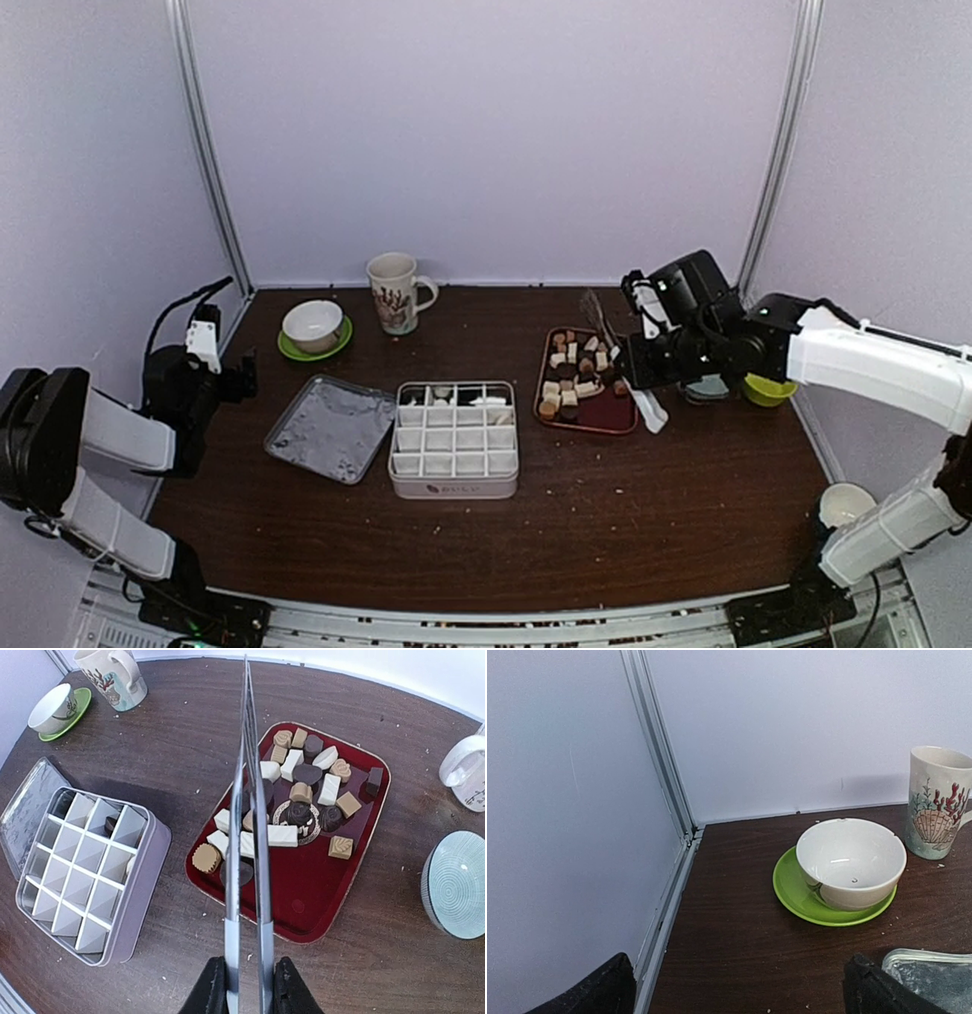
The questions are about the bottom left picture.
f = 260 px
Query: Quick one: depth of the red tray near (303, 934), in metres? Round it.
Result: 0.25 m.
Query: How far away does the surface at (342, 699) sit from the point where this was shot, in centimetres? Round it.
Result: 35 cm.
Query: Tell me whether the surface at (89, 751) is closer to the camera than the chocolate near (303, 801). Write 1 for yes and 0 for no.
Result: 0
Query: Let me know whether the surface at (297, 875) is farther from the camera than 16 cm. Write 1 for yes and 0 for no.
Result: 1
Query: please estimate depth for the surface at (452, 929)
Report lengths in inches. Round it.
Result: 7 in.
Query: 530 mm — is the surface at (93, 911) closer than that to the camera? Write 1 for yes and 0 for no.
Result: 1
